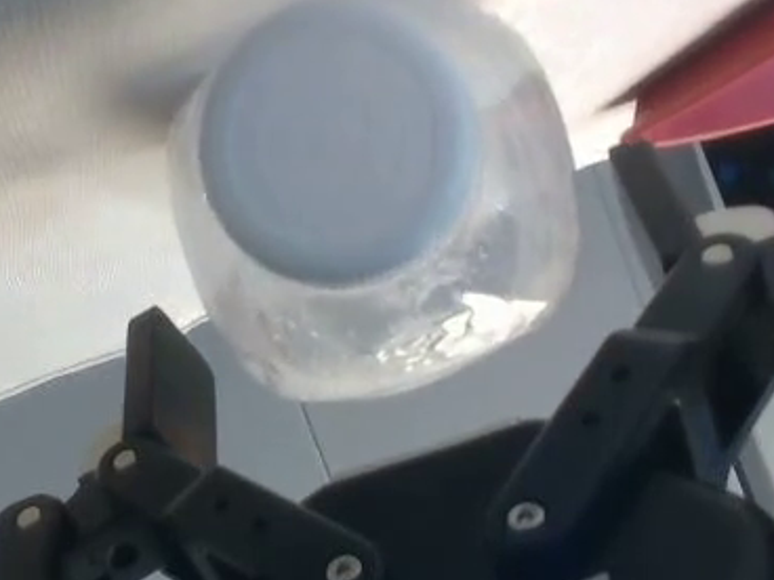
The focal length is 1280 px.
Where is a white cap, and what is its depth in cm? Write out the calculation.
Location: (339, 146)
Endpoints: (274, 17), (398, 265)
Span in pixels = √((398 − 274)² + (265 − 17)²) = 277 px
Real span ≈ 3.2 cm
Depth = focal length × real span ÷ span in pixels = 1280 × 3.2 ÷ 277 = 14.8 cm
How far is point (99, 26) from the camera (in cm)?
17.6
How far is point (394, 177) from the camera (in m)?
0.144
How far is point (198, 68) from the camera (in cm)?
21.4
